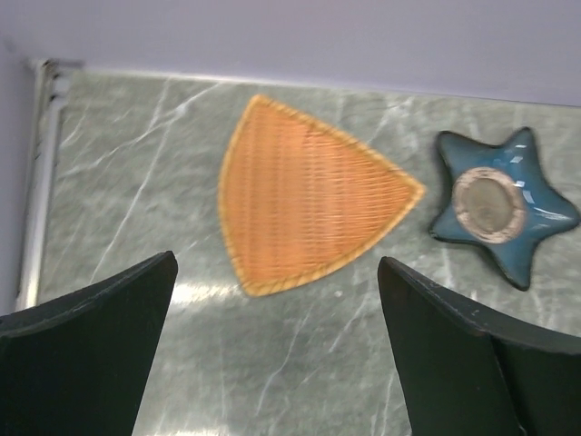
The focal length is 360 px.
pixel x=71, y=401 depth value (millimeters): 81
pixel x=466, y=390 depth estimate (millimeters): 75
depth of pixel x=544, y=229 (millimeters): 459
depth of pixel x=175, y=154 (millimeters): 428
